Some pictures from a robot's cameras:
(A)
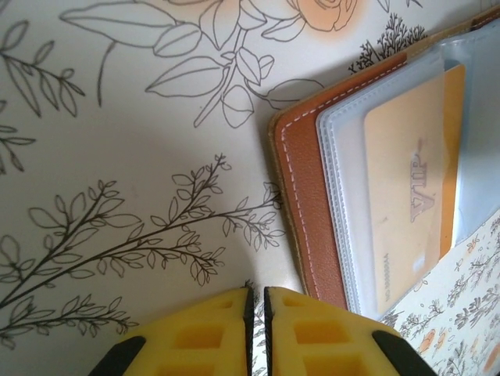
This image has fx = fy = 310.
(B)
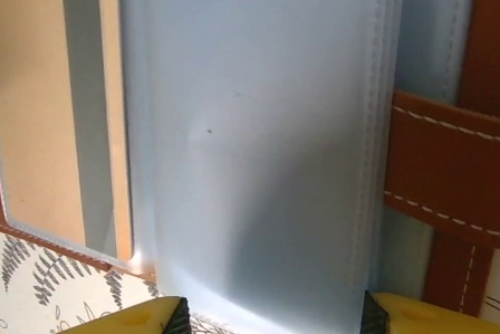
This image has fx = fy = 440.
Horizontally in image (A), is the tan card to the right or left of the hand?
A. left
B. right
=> B.
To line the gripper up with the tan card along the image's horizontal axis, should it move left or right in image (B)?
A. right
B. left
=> B.
